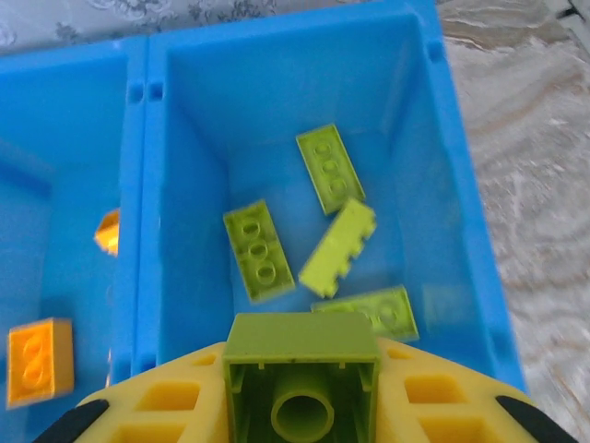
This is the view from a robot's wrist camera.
[INFO] 3D dist the spot at (378, 30) to the lime green brick seen at (302, 374): 18.2 centimeters
[INFO] depth at the spot at (400, 403): 6.0 centimeters
[INFO] distance from camera to the lime green brick seen at (302, 374): 7.3 centimeters
[INFO] spatial distance the spot at (193, 381) to the spot at (400, 403): 3.9 centimeters
[INFO] the spot at (206, 247) rearward offset from the spot at (193, 381): 14.8 centimeters
[INFO] farther from lens, the spot at (289, 349) or the spot at (284, 199): the spot at (284, 199)
[INFO] the spot at (378, 30) range from camera: 19.0 centimeters
[INFO] true distance the spot at (206, 247) to the spot at (289, 349): 15.9 centimeters
